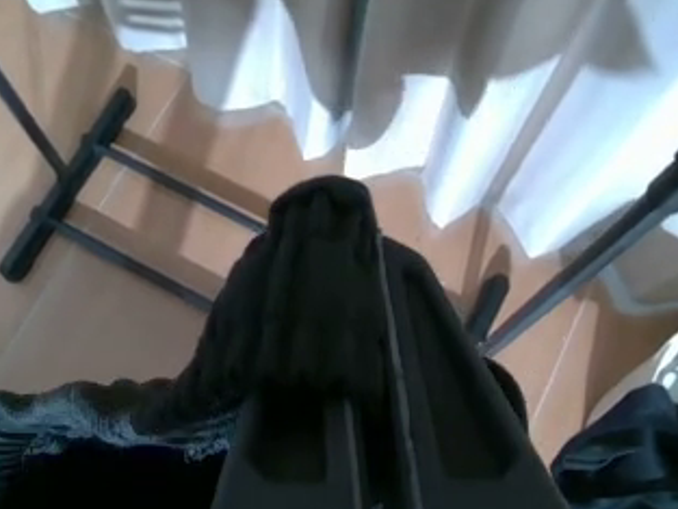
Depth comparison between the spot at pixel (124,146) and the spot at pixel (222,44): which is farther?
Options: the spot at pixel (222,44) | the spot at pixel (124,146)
the spot at pixel (124,146)
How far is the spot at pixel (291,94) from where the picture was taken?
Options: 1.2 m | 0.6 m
1.2 m
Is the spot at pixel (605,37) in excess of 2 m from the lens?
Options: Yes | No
No
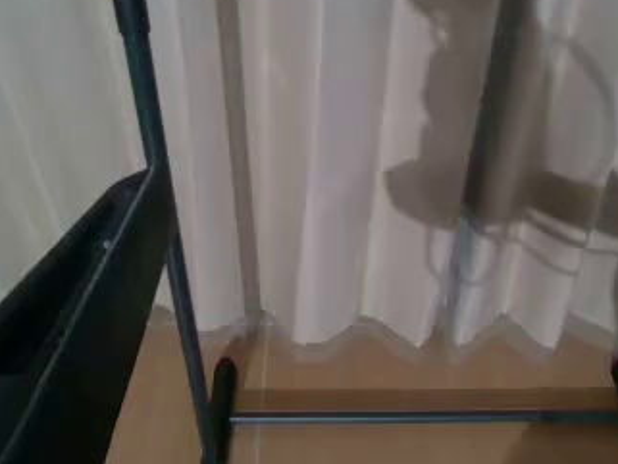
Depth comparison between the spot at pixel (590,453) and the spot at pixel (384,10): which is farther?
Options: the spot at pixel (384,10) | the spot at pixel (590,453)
the spot at pixel (590,453)
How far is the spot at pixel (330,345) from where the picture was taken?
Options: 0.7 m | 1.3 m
1.3 m
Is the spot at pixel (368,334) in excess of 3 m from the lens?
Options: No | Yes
No
